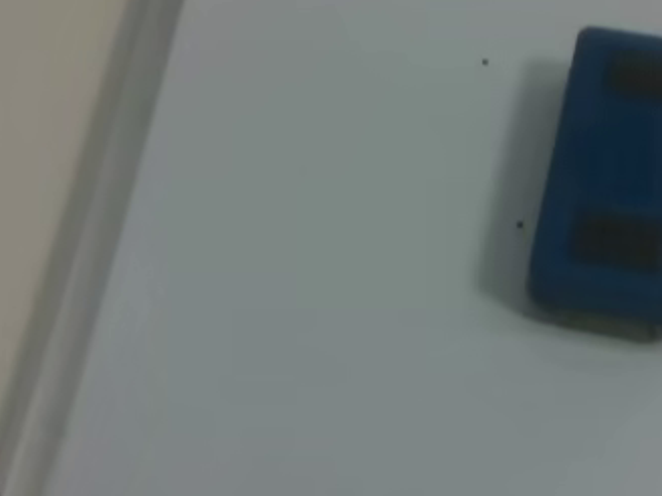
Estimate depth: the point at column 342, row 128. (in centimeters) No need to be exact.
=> 45 cm
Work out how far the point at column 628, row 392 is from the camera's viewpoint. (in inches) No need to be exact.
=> 15 in
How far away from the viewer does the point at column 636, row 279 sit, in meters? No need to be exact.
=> 0.38 m
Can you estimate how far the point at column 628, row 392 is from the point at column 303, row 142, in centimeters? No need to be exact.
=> 15 cm
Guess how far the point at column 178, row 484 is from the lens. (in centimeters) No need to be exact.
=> 39 cm
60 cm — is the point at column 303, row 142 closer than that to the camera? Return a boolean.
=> true
